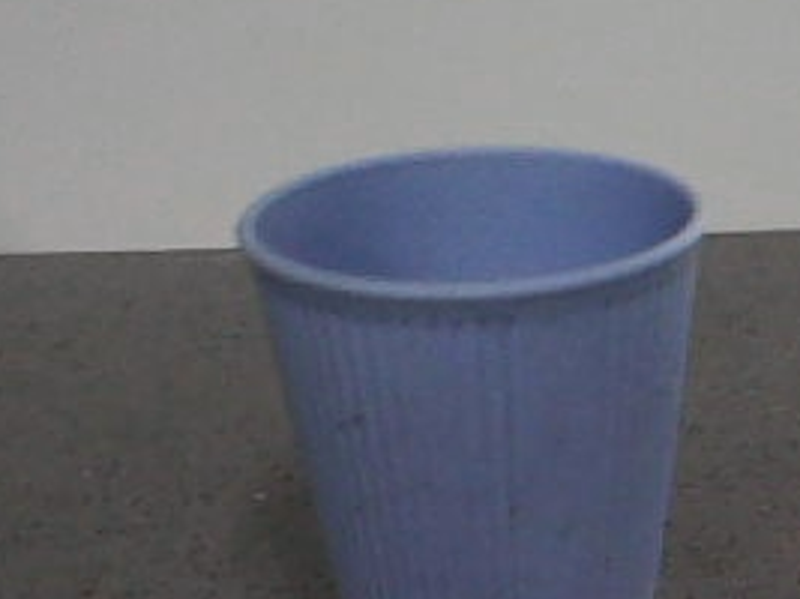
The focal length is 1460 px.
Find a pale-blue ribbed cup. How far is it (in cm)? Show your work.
Location: (474, 447)
Opposite edges: (312, 494), (682, 392)
Size in the image = √((682 - 312)² + (494 - 392)²) = 384 px
Physical size ≈ 6.8 cm
Distance = focal length × physical size / size in the image = 1460 × 6.8 / 384 = 25.9 cm
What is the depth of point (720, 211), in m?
0.553
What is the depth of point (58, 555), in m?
0.362
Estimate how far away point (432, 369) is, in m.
0.229
